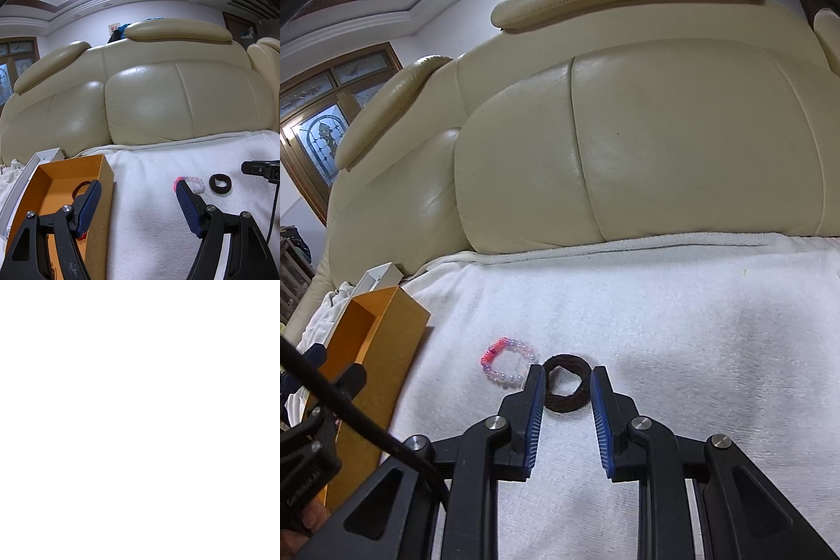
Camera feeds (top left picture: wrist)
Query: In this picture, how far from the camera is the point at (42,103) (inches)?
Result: Along the camera's viewing axis, the point at (42,103) is 17.9 inches out.
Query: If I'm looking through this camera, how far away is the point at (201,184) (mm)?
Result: The depth of the point at (201,184) is 219 millimeters.
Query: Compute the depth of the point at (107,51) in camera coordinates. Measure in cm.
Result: The camera sees the point at (107,51) at a depth of 47.0 centimeters.
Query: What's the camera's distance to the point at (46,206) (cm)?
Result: The estimated depth of the point at (46,206) from the camera is 22.3 centimeters.
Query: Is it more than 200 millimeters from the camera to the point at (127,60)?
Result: Yep
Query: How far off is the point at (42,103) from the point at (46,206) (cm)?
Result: Straight-line distance, the point at (46,206) to the point at (42,103): 44.7 centimeters.
